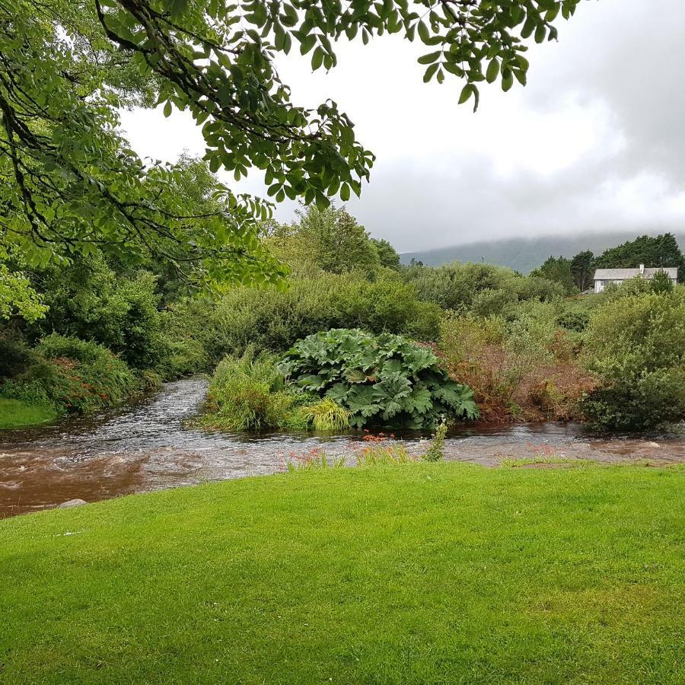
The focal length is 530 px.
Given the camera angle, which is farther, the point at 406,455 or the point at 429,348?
the point at 429,348

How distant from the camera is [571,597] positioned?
3.81m

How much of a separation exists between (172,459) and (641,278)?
2806cm

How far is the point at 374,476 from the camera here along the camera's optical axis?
7.70m

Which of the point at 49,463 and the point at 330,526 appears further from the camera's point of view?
the point at 49,463

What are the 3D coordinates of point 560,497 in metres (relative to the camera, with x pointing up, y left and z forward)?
(-1.81, -2.54, 6.18)

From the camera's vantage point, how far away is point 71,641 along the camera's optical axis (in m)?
3.45

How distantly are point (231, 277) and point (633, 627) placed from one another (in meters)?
4.12

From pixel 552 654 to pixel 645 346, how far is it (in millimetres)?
12741

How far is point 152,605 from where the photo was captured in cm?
388

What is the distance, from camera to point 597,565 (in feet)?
14.0

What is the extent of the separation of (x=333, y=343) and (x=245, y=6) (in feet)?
51.8

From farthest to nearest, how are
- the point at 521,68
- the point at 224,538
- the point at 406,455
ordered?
the point at 406,455, the point at 224,538, the point at 521,68

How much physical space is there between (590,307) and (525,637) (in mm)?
35534

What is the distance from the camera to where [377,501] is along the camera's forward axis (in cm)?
625

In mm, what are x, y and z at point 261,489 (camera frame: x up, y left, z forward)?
(-2004, 1109, 7238)

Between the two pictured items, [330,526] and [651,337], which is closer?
[330,526]

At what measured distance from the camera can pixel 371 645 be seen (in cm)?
333

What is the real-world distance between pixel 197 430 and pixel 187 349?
1637 cm

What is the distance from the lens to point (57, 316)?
20.0m

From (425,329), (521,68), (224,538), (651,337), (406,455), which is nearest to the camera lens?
(521,68)

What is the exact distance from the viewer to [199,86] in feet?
10.3

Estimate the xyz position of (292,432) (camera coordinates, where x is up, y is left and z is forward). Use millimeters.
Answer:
(-2456, 1358, 14414)
